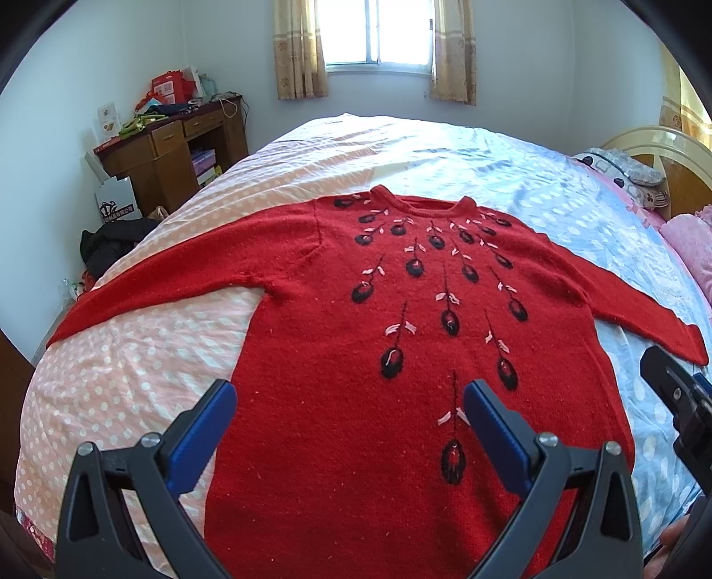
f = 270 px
measured depth of the spot at column 283, row 458: 6.1 inches.
the spot at column 544, row 202 depth: 17.3 inches.
the wooden desk at column 173, row 156 distance to camera: 47.2 inches.
the bed at column 132, row 356 compared to the spot at column 203, row 91, nearer: The bed at column 132, row 356.
the red sweater at column 379, row 339 distance from lens: 8.5 inches.
